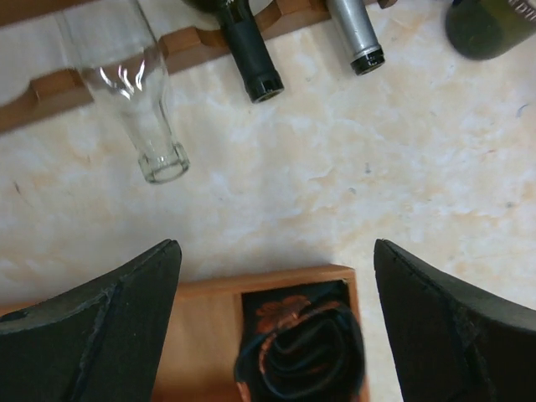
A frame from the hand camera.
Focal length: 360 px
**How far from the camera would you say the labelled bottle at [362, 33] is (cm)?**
30.0 centimeters

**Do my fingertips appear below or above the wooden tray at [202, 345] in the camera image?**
above

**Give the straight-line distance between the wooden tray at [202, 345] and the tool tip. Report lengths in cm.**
17.9 centimeters

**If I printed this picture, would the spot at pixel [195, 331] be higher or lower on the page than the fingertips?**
lower

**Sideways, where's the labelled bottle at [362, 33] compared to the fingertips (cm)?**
right by 7.2 centimeters

